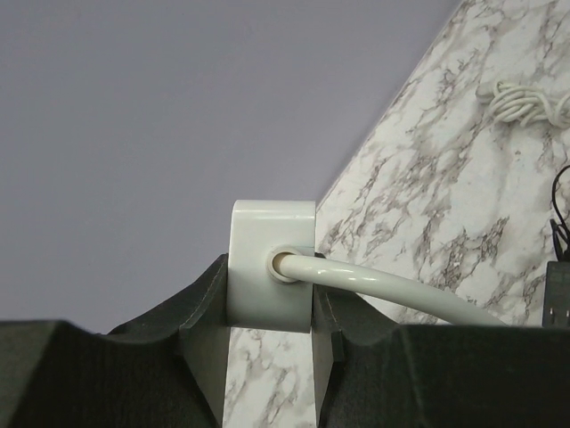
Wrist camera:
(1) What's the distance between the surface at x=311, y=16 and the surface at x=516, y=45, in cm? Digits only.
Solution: 35.3
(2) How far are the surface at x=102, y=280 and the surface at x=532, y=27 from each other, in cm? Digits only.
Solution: 83.2
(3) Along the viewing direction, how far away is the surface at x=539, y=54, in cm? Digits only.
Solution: 55.1
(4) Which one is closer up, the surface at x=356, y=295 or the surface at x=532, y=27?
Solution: surface at x=356, y=295
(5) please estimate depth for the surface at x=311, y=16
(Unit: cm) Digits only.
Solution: 58.9
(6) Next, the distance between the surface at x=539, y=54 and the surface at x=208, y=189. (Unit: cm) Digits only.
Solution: 58.0
